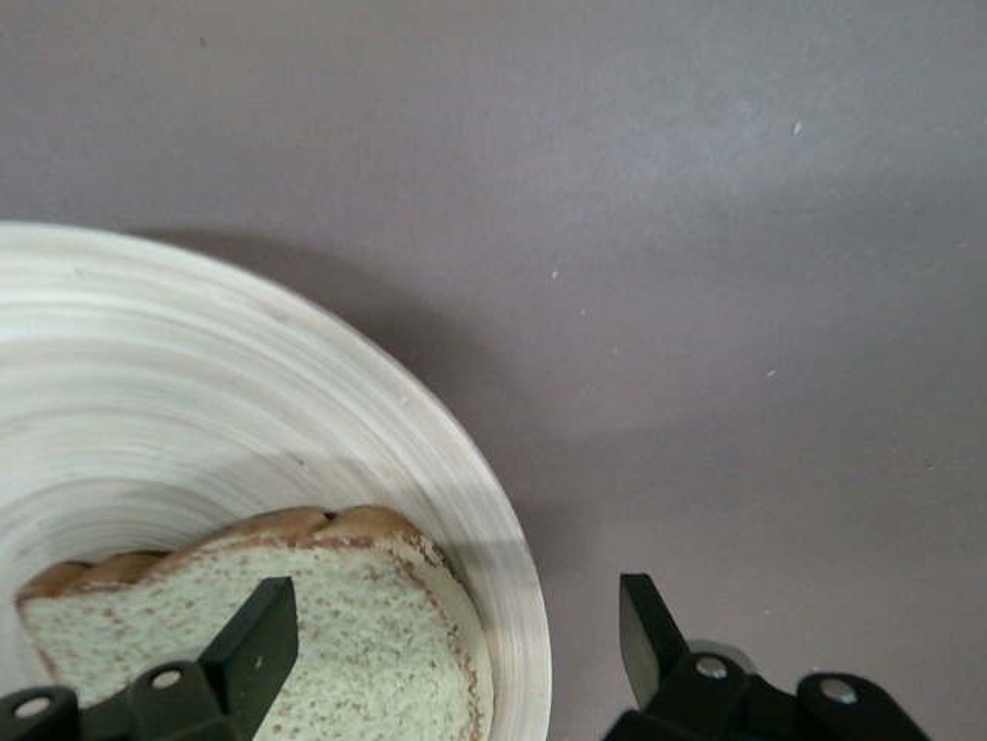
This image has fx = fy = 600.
**Question:** What left-right shift would put the TCP in line with the plate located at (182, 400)?
a) 0.088 m left b) 0.088 m right
**Answer:** a

**Question:** In its own camera frame, must the tool tip rise or drop to point straight at the bread?
a) down b) up
**Answer:** a

**Question:** How far must you still advance to be level with the plate?
a) 0.016 m b) 0.030 m
**Answer:** b

**Question:** In the eye-in-hand camera, how far vertically is the plate from the gripper's approach line?
a) 0.048 m down b) 0.048 m up
**Answer:** b

**Question:** The bread: still ahead of the fingertips after they advance 0.05 m in the direction they face?
a) No b) Yes
**Answer:** a

**Question:** In order to align with the bread, should the arm translate left or right?
a) left b) right
**Answer:** a

